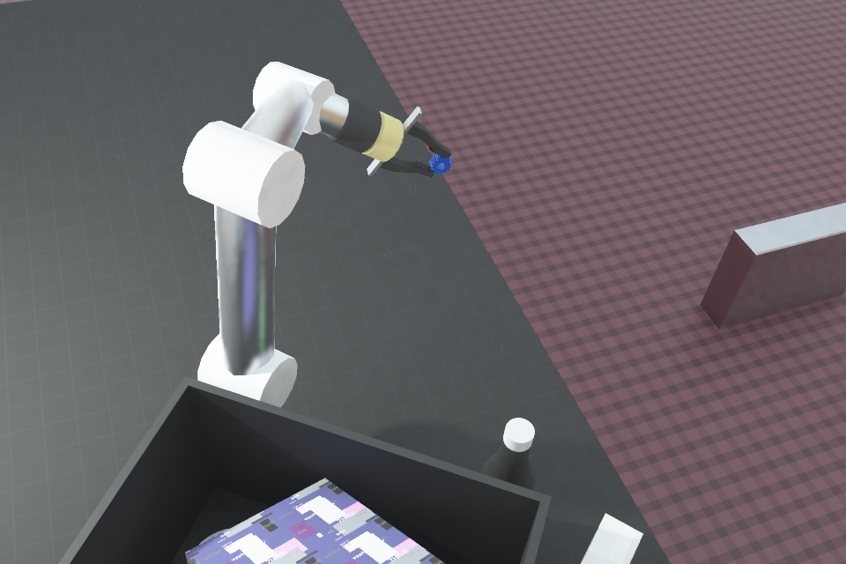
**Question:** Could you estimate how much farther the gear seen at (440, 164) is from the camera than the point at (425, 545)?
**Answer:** 0.34 metres.

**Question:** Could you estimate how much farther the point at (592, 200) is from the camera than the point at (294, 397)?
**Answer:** 1.66 metres.

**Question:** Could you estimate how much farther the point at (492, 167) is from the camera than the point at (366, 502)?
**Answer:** 1.95 metres.

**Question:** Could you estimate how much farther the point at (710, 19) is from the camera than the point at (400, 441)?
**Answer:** 2.57 metres.

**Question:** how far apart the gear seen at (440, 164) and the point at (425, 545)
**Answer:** ~0.59 metres

